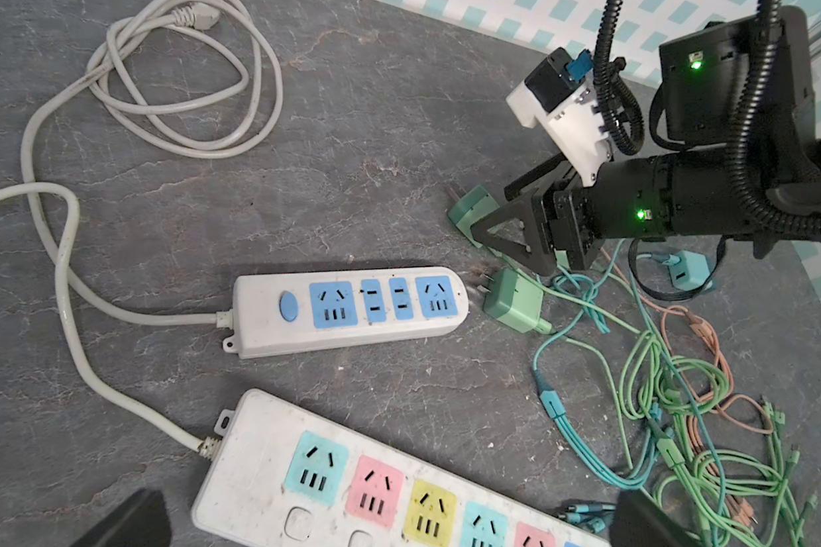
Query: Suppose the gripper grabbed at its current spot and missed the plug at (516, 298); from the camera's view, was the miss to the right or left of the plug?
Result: Left
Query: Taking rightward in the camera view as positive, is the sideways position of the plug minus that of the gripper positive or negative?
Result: Positive
